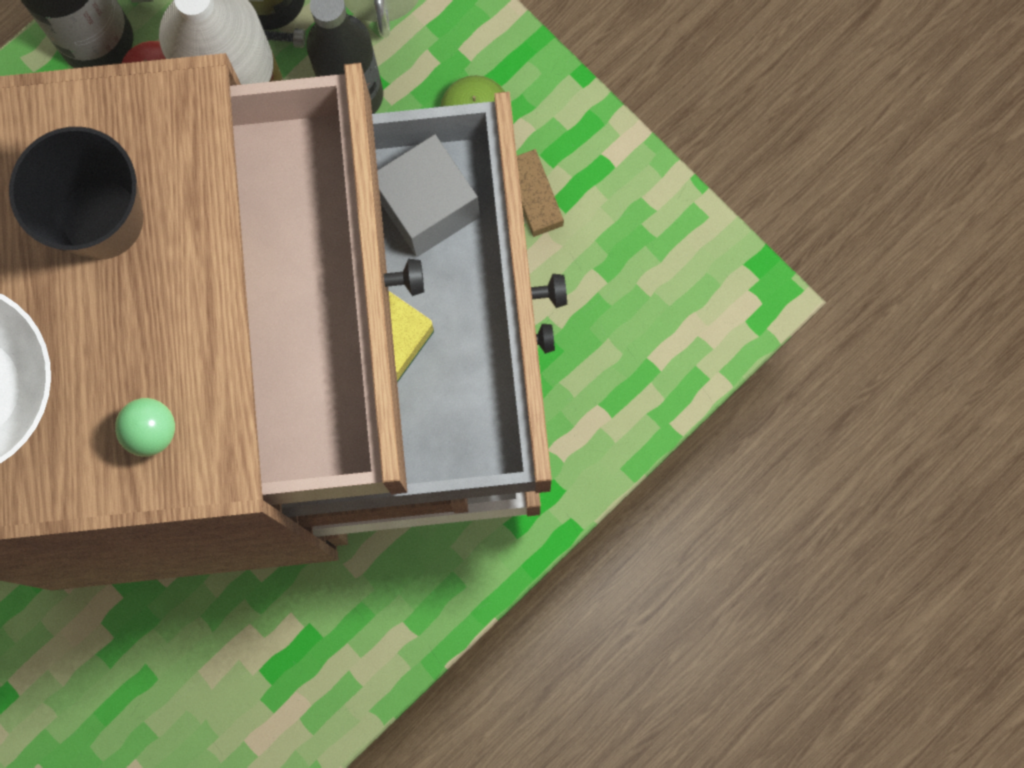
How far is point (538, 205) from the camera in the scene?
5.545ft

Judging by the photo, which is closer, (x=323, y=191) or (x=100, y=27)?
(x=323, y=191)

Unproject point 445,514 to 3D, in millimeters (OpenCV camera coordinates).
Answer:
(-57, 112, 1492)

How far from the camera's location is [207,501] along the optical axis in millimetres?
1188

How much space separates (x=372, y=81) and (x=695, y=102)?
935 mm

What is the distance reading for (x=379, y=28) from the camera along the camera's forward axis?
1673 mm

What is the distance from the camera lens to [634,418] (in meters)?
1.677

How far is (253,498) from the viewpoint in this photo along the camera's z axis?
118.8 centimetres

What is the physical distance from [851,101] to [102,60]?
46.84 inches

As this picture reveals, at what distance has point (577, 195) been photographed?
5.629 feet

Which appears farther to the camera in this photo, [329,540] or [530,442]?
[329,540]

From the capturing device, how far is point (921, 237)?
8.064 ft

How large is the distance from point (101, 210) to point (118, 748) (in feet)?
2.051

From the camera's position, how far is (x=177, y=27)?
146.2cm

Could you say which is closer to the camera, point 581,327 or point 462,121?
point 462,121

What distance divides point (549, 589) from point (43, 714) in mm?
893

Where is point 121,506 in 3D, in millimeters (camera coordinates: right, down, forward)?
(-268, 84, 1188)
